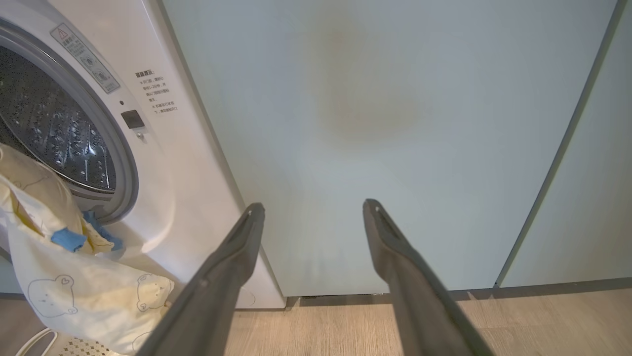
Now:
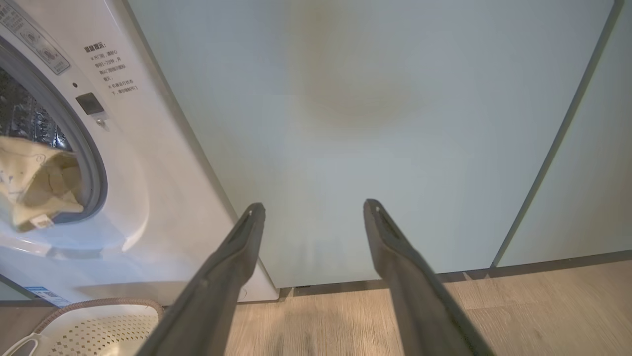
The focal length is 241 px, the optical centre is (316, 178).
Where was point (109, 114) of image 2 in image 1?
[149, 129]
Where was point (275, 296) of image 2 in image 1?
[282, 305]
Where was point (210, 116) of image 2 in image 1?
[236, 135]
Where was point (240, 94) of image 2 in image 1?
[264, 117]
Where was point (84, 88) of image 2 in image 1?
[130, 105]
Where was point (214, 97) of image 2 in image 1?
[241, 118]
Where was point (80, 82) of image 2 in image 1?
[126, 100]
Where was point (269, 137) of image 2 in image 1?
[287, 154]
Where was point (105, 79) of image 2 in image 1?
[150, 100]
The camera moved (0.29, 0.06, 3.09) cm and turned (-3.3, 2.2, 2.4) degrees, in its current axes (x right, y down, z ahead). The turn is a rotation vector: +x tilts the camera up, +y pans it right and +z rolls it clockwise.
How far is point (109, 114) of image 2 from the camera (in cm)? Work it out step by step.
In image 1: (149, 129)
Lens distortion: too large to triangulate
Estimated depth ≈ 26.7 cm
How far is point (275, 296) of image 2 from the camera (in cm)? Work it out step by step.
In image 1: (282, 305)
Lens distortion: small
Without the rotation = (282, 305) rotated by (3.3, -2.2, -2.4) degrees = (279, 290)
Parallax in y = 290 - 296 = -6 px, too small to triangulate
Estimated depth ≈ 52.2 cm
